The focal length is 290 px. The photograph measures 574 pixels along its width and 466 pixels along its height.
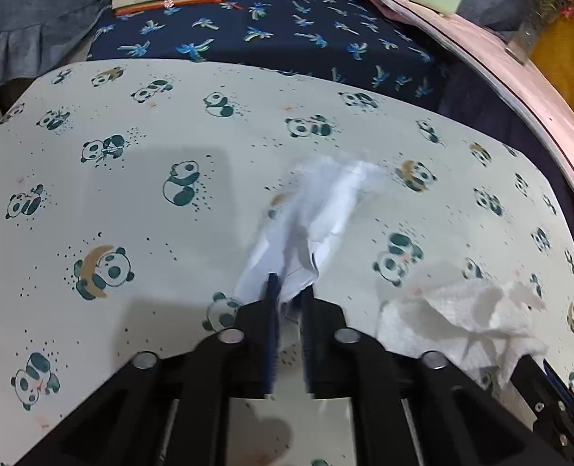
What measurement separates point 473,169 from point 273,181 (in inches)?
7.52

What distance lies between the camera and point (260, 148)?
18.3cm

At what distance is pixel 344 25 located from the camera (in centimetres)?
42.7

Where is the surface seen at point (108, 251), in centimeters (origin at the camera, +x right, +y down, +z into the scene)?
(-9.4, 1.2, 13.0)

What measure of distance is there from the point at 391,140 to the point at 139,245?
0.197 metres

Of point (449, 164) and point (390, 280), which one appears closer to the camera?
point (390, 280)

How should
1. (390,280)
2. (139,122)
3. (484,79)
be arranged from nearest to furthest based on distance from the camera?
(390,280) → (139,122) → (484,79)

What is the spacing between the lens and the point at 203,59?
0.294 metres

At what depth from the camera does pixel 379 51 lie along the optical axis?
15.92 inches

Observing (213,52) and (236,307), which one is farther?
(213,52)

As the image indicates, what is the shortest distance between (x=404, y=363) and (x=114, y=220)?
15.3cm

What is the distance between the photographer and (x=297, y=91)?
0.222m

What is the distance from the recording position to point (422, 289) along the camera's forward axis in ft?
0.498

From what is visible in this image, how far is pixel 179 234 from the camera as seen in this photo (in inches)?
5.64

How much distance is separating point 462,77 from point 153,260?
0.698 m

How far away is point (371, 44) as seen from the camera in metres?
0.399

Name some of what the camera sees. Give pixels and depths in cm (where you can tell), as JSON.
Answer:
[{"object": "crumpled printed paper wrapper", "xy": [316, 211]}, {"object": "panda-print tablecloth", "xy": [102, 184], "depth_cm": 14.8}]

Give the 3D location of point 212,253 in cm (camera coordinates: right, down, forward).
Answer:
(-3.8, 1.1, 14.2)
